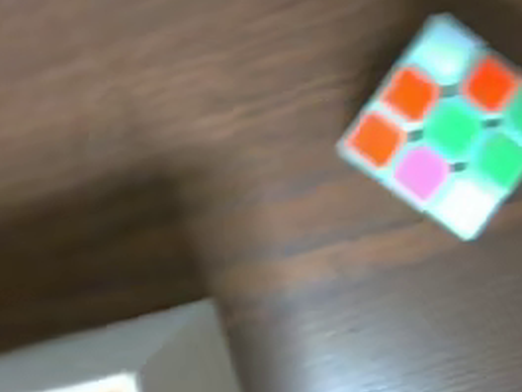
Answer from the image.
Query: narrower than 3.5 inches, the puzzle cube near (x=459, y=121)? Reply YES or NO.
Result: YES
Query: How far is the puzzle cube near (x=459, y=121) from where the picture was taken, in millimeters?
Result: 215
